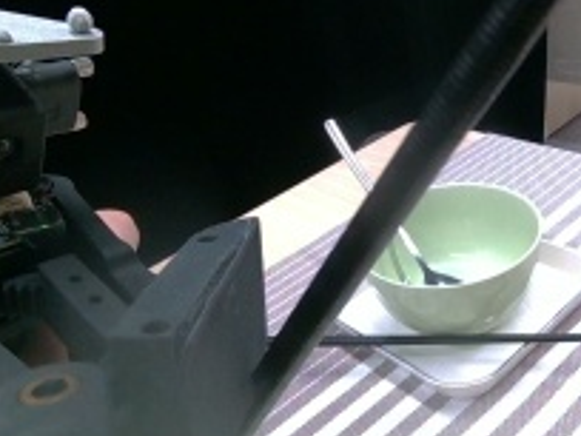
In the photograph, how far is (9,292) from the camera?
17.2 centimetres

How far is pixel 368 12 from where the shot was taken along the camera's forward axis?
3.692ft

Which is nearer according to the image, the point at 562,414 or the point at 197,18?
the point at 562,414

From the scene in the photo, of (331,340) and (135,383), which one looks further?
(331,340)

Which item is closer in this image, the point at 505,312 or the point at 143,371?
the point at 143,371

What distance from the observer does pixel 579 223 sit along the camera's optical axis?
0.46 m

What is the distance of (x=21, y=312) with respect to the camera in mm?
175

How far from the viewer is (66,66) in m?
0.18

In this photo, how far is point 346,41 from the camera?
1117 millimetres

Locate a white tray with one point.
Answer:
(536, 294)

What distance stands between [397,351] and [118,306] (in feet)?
0.88

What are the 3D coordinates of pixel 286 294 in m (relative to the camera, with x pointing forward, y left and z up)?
(0.494, 0.001, -0.060)

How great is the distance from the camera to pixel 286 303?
0.48 metres

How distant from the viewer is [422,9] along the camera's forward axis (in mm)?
1181

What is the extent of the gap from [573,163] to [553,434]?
1.023 ft

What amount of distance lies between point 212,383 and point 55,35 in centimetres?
11.3

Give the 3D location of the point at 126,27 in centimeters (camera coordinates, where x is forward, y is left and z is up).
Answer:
(91.9, 22.4, 26.9)

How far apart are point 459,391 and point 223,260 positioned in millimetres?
297

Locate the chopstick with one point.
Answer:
[459,81]
